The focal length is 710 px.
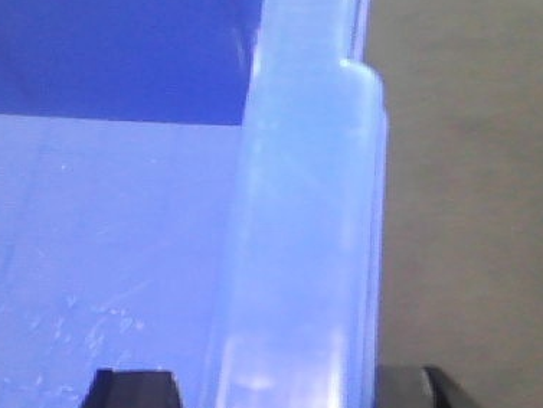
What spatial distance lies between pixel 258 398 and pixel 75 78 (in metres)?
0.23

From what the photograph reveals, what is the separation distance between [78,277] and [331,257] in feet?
0.60

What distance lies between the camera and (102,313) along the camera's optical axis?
0.27 m

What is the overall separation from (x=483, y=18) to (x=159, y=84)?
23.05 inches

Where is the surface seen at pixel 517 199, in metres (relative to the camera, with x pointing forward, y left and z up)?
(0.624, -0.212, 0.004)

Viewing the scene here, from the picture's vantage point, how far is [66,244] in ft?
0.91

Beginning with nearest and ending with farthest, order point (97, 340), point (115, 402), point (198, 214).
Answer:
point (115, 402)
point (97, 340)
point (198, 214)

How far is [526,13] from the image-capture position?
2.597ft

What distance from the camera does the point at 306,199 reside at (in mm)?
110

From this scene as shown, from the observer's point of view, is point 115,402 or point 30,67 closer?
point 115,402

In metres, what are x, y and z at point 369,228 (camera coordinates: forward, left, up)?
(0.109, -0.015, -0.004)

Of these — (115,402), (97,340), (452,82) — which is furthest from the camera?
(452,82)

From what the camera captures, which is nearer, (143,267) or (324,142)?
(324,142)

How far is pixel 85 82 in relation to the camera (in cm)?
29.7

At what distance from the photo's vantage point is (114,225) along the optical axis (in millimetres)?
282

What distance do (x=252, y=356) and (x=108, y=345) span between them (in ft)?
0.57

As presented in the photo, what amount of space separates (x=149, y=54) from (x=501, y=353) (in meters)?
0.37

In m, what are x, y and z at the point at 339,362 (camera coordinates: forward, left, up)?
(0.096, -0.009, -0.021)

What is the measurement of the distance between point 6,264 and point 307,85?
0.20 meters

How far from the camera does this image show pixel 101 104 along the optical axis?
30.5 centimetres

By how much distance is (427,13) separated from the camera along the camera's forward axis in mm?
791

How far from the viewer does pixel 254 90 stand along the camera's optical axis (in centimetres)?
11.9

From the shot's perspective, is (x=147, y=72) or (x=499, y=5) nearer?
(x=147, y=72)
